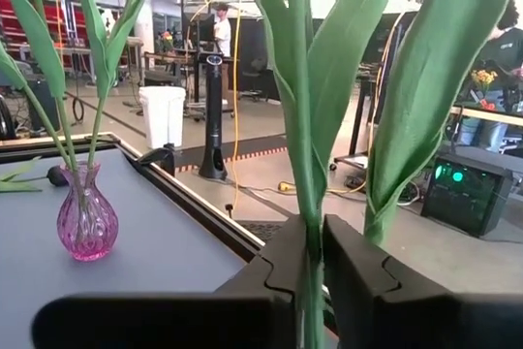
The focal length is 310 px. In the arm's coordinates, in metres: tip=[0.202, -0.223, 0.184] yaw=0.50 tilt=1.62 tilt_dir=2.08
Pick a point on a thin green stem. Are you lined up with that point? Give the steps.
Thin green stem: at (308, 189)
Spot straight below the gripper: (316, 229)
Gap right in the image ≈ -0.005 m
Gap up in the image ≈ -0.001 m
Image right, in the arm's axes = (cos(yaw), sin(yaw)) = (cos(0.50), sin(0.50)) = (0.878, 0.479)
Image up, in the arm's axes = (-sin(yaw), cos(yaw)) = (-0.479, 0.878)
Move = gap right × image right + gap up × image up = -0.005 × (0.878, 0.479) + (-0.001) × (-0.479, 0.878) = (-0.004, -0.003) m
New position = tip + move = (0.202, -0.223) + (-0.004, -0.003) = (0.198, -0.226) m
Distance to move = √((-0.004)² + (-0.003)²) = 0.005 m
Lined up (within 0.02 m)? 0.005 < 0.02, so yes
